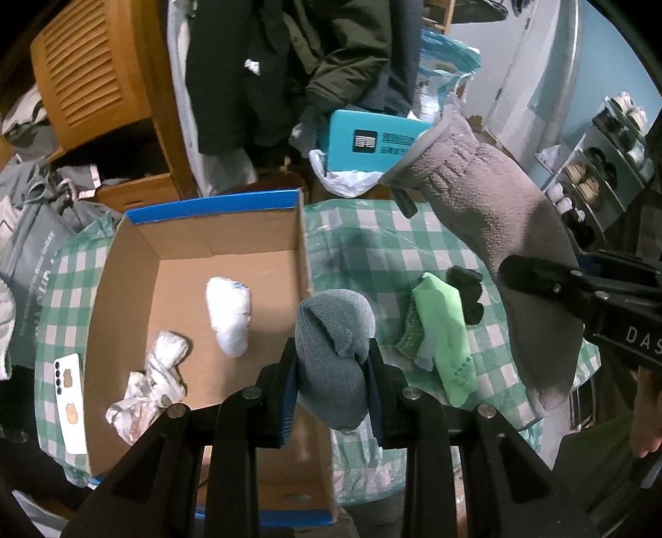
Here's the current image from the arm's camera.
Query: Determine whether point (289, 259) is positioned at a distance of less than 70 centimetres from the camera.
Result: yes
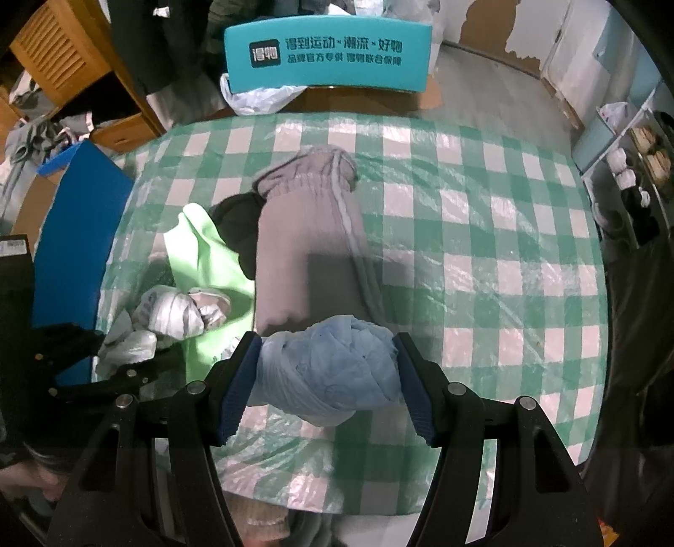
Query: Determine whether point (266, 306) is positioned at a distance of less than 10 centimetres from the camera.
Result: no
